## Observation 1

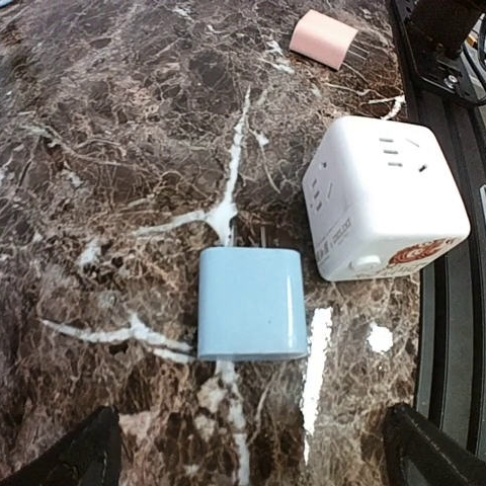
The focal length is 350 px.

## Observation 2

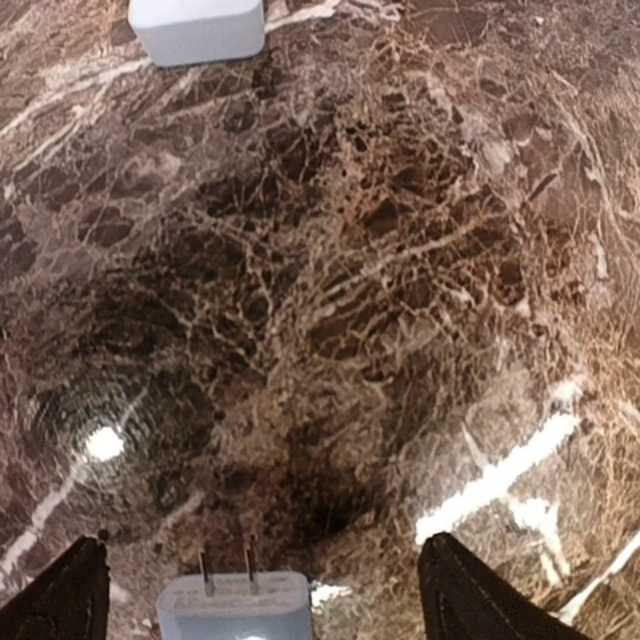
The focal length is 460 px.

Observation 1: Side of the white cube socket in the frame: right.
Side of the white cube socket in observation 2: left.
